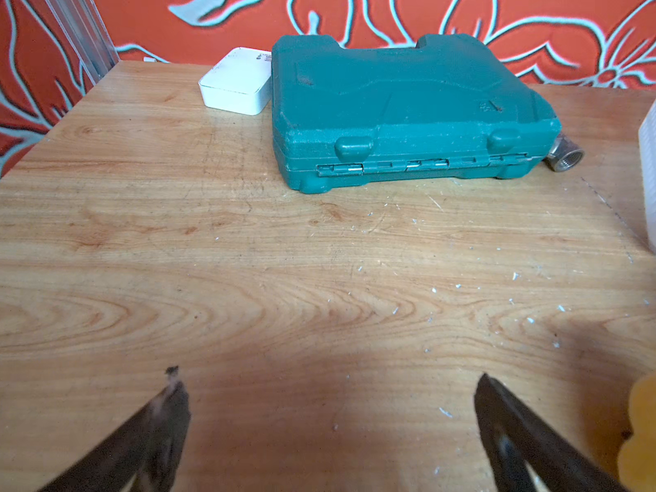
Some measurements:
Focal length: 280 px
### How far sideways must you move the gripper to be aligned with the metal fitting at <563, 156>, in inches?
9 in right.

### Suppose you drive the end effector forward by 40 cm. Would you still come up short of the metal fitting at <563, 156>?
No.

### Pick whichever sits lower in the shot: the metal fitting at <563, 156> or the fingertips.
The fingertips.

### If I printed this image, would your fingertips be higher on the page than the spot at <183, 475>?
Yes.

